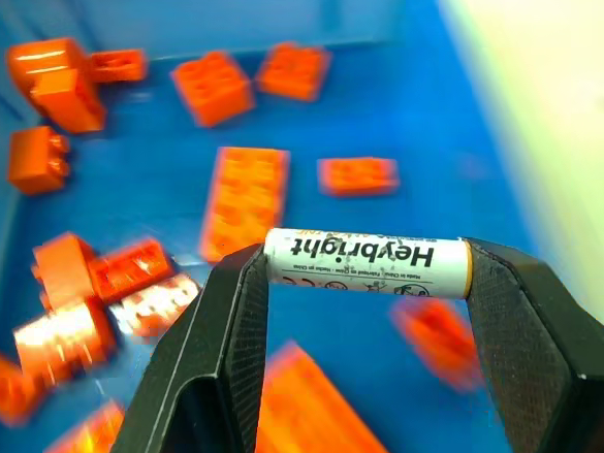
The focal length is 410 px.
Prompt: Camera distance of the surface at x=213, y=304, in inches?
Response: 2.8

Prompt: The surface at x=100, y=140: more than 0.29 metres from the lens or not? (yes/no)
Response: no

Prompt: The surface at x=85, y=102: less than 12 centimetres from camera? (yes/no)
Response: no

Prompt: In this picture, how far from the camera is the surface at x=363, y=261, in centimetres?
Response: 9.6

